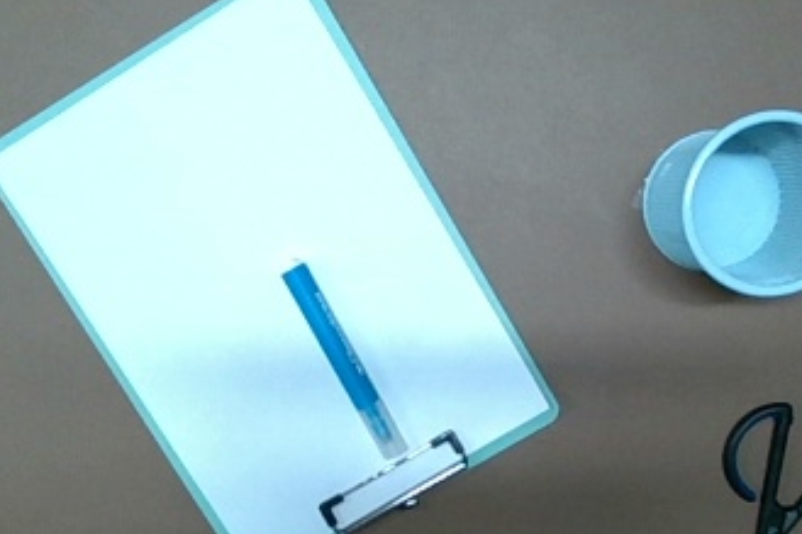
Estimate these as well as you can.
### Which half of the photo would you search to find the light blue cup, right or left?
right

### Is the light blue cup lost if only the right half of the frame is kept?
no

